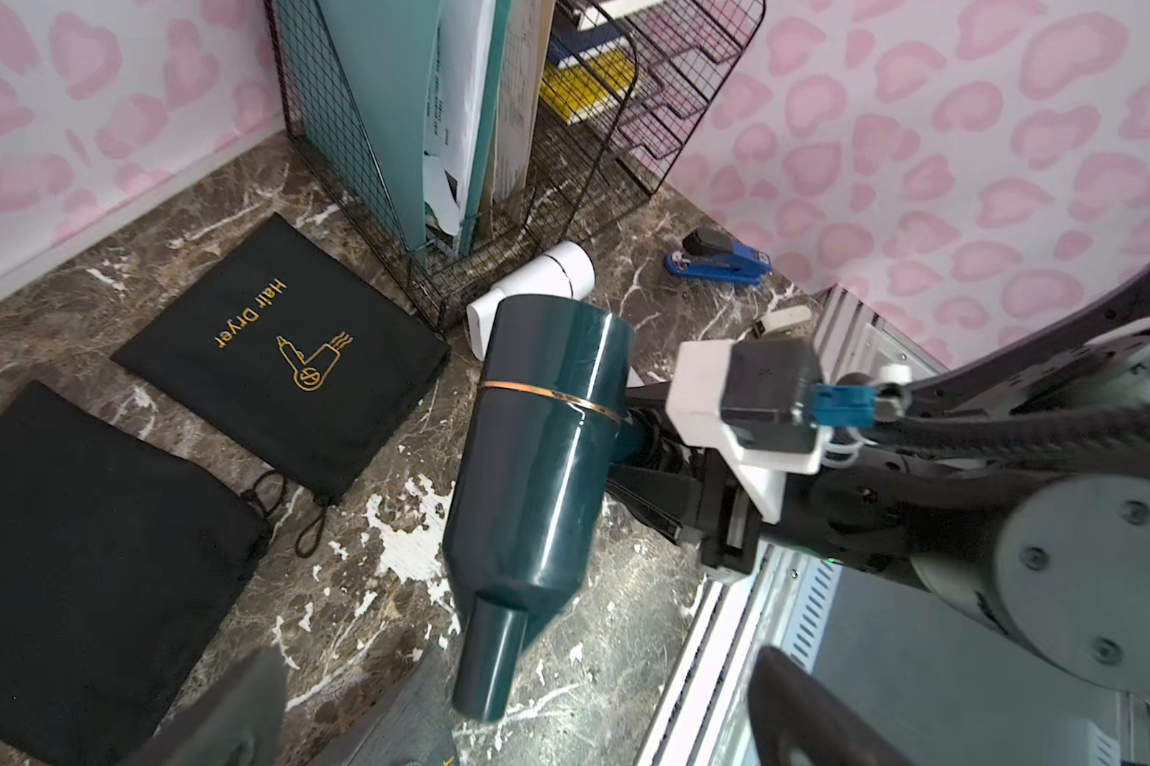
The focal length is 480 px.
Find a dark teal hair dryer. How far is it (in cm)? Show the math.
Position in the image: (554, 378)
Endpoints: (454, 493), (593, 526)
Size in the image = √((593 - 454)² + (526 - 493)²) = 143 px
Actual size ≈ 5.9 cm
Depth = focal length · actual size / size in the image = 480 · 5.9 / 143 = 19.8 cm
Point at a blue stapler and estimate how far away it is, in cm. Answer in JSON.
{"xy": [716, 259], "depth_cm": 65.7}
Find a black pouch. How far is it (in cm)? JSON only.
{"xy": [39, 599], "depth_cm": 36.1}
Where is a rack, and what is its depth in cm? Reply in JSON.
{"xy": [640, 140], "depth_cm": 72.0}
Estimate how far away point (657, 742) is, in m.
0.444
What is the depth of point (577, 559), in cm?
19.5
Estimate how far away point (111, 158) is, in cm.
49.2
